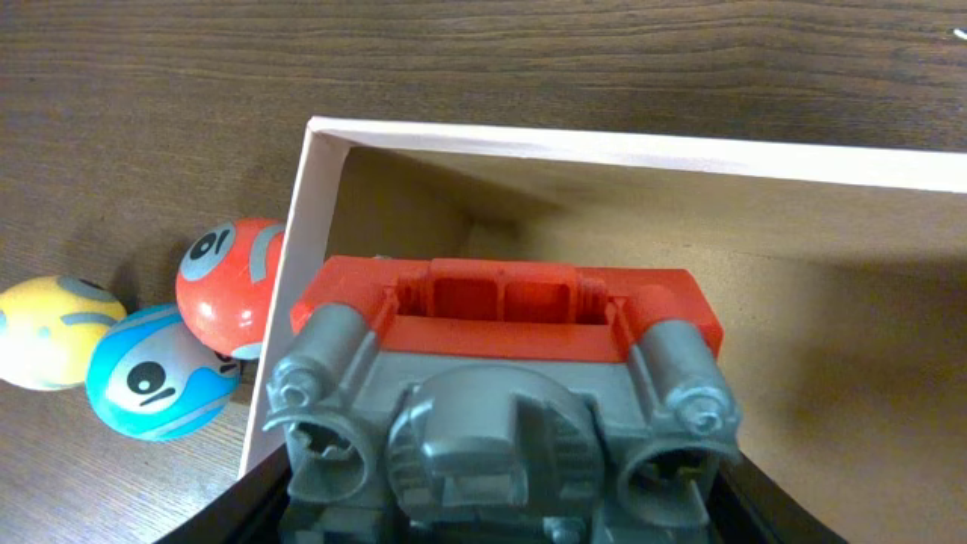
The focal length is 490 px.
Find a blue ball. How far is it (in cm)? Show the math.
Position in the image: (162, 383)
Edges: (107, 333), (204, 423)
Apparent size = sqrt((204 - 107)**2 + (423 - 333)**2) = 132 px
Actual size ~ 5.5 cm
Depth = focal length * actual size / apparent size = 490 * 5.5 / 132 = 20.4 cm
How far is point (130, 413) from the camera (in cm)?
19.8
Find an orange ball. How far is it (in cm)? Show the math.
Position in the image: (230, 263)
Edges: (212, 348), (238, 221)
Apparent size = sqrt((238 - 212)**2 + (348 - 221)**2) = 130 px
Actual size ~ 5.3 cm
Depth = focal length * actual size / apparent size = 490 * 5.3 / 130 = 20.0 cm
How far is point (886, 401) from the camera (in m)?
0.154
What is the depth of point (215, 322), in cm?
19.1
